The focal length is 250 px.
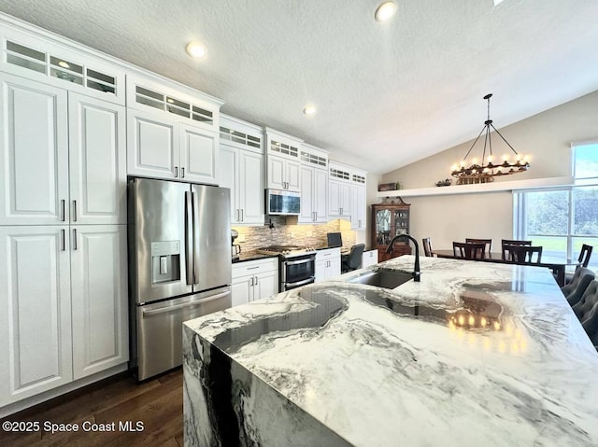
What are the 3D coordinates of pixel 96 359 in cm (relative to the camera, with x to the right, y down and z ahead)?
(-160, 108, 198)

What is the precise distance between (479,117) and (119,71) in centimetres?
540

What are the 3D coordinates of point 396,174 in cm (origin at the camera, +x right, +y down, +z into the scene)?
(261, -130, 670)

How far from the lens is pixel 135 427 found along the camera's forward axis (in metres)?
1.64

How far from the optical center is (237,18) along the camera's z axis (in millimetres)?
1913

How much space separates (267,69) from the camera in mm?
2510

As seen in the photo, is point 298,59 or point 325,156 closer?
point 298,59

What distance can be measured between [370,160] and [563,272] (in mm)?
3671

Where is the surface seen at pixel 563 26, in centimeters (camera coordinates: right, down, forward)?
(283, -210, 267)

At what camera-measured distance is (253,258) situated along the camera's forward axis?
3.17 m

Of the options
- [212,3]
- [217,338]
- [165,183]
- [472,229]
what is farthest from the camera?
[472,229]

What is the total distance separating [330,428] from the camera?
0.53 meters

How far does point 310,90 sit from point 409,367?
2.98m

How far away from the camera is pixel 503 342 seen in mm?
910

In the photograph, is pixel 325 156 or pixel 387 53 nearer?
pixel 387 53

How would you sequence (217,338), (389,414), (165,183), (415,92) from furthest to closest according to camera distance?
(415,92) > (165,183) > (217,338) > (389,414)

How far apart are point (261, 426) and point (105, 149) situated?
87.7 inches

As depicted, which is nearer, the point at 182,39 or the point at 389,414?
the point at 389,414

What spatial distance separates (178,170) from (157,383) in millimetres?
1875

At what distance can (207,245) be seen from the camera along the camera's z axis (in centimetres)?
246

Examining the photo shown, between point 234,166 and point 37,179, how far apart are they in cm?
179

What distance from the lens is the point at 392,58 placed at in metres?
2.60

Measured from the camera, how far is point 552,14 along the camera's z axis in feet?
8.14
